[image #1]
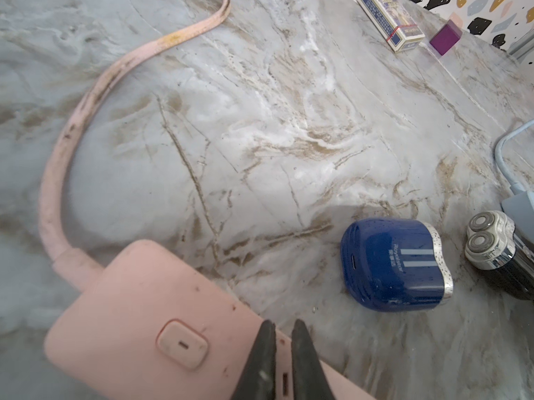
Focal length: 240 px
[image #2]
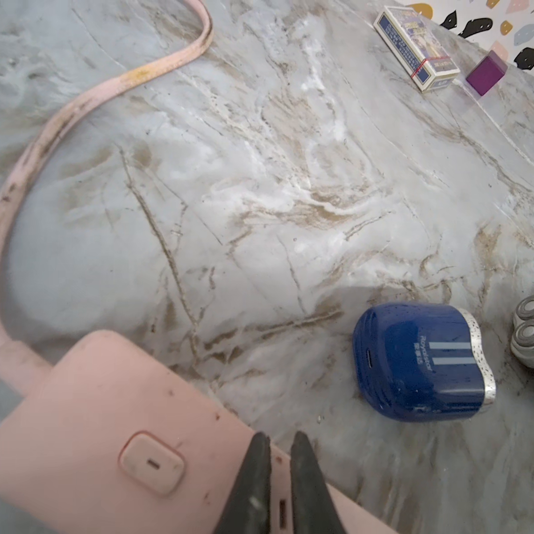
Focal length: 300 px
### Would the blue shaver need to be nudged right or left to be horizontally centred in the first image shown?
Left

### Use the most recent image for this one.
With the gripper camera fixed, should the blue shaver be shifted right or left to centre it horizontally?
Left

